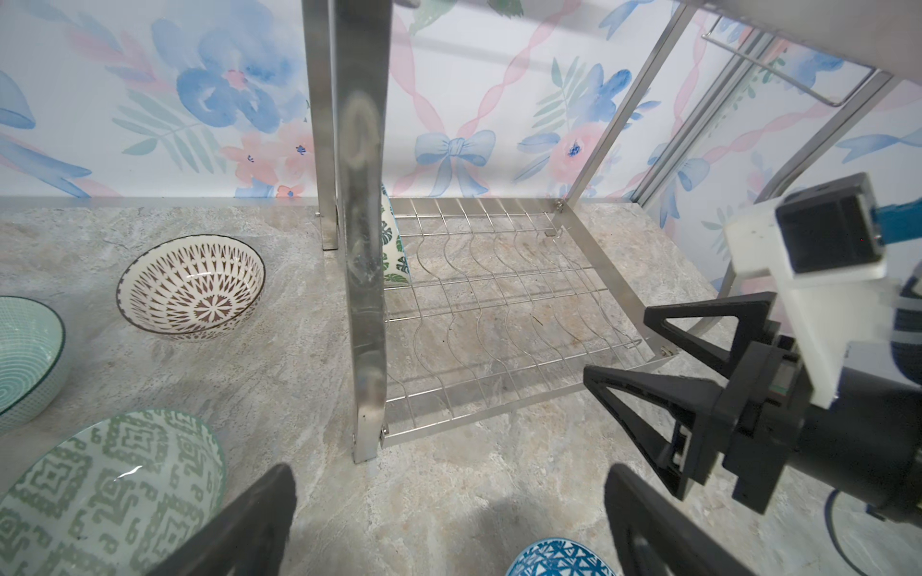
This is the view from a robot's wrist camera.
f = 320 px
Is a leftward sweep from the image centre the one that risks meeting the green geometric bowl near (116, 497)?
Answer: yes
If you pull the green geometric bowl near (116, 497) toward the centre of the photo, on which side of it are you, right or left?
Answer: right
